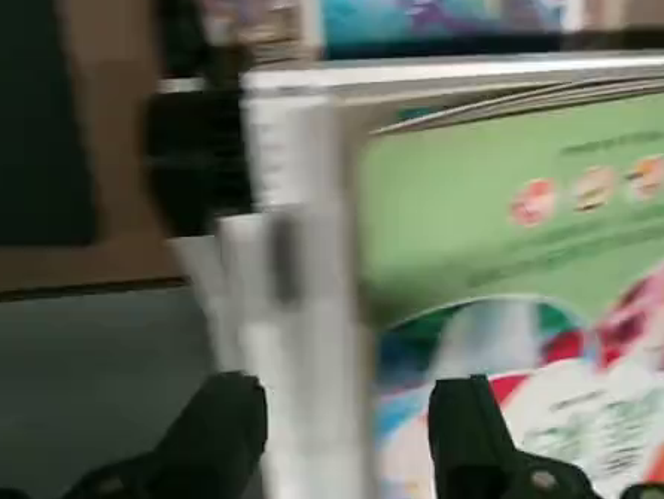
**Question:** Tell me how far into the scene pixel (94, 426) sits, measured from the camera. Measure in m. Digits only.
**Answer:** 0.406

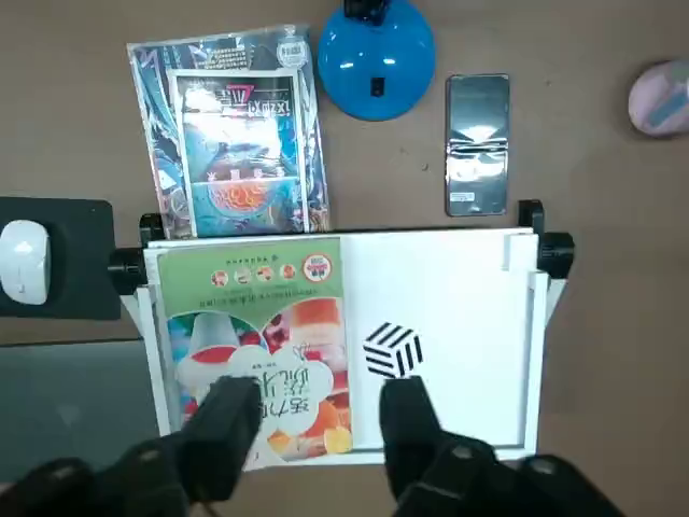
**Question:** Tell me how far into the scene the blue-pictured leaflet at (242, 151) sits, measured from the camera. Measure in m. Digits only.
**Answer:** 0.492

